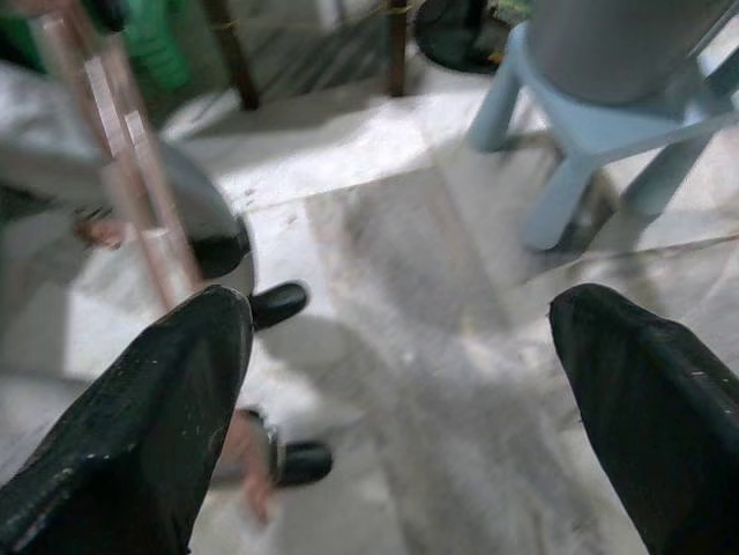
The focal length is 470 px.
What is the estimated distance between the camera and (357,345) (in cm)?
86.4

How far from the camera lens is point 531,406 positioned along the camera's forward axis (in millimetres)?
812

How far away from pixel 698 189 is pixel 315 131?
2.676 ft

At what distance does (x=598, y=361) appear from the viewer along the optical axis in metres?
0.084

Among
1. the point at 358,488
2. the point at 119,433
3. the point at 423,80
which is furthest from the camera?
the point at 423,80

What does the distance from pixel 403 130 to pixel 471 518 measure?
77.5 cm

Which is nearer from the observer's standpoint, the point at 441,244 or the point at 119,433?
the point at 119,433

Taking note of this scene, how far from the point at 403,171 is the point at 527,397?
512mm

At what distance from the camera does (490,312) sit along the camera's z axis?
876mm

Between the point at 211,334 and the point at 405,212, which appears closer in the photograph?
the point at 211,334

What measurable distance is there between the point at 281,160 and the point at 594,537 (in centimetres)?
91.1

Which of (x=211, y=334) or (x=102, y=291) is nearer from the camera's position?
(x=211, y=334)

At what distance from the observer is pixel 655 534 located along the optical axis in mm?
71

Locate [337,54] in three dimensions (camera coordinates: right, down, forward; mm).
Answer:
(-79, -531, 1131)

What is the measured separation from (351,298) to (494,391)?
1.019 feet

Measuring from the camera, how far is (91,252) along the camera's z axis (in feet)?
3.207

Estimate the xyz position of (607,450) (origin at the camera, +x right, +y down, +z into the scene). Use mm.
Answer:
(42, 32, 83)

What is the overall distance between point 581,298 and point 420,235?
85.3 cm

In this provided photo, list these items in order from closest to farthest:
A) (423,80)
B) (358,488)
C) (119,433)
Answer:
(119,433), (358,488), (423,80)

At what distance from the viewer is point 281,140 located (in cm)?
104.2

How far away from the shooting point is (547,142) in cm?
100.8

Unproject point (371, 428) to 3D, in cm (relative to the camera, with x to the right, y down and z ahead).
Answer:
(0.2, 27.0, 81.2)

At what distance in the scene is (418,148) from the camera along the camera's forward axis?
3.333 ft
